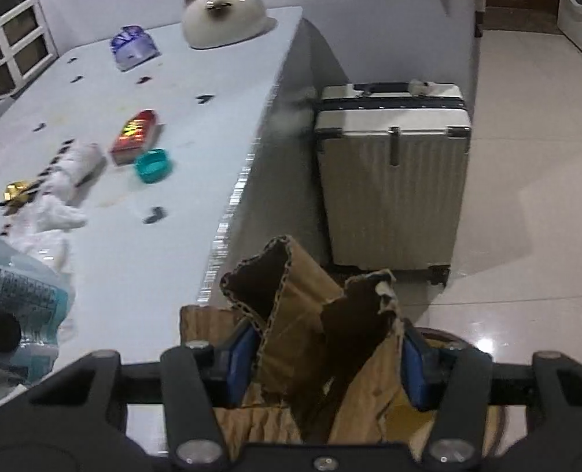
Which is the more faraway one, pixel (186, 191) or the blue-white packet?
blue-white packet
Which is closer: pixel (13, 274), pixel (77, 380)?
pixel (77, 380)
Give a pixel on a white suitcase, and its distance along the optical axis in cm.
(396, 179), 95.6 centimetres
is pixel (174, 462) further away than 3 centimetres from cam
(yes/no)
yes
